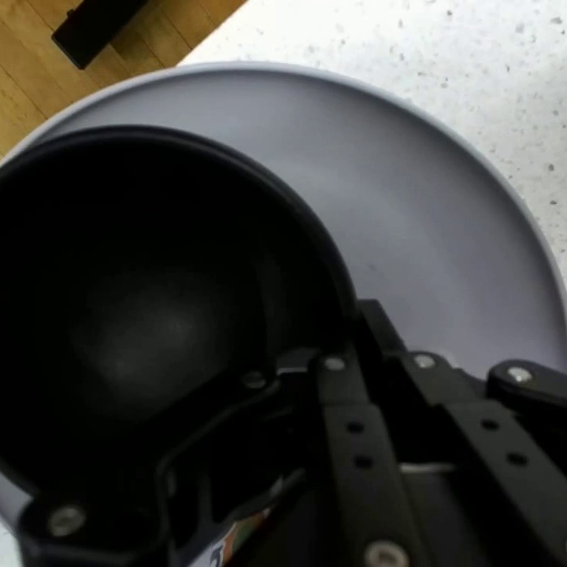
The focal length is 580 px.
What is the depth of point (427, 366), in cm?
12.7
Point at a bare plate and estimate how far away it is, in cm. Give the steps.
Pixel: (424, 215)
Edge pixels: (113, 87), (566, 299)
Span in the image = sqrt((566 - 113)**2 + (299 - 87)**2) = 500 px
Physical span ~ 18.7 cm
Distance from the camera = focal length * physical span / span in the image = 580 * 18.7 / 500 = 21.7 cm
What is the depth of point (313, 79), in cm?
20.4
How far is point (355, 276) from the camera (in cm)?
23.5
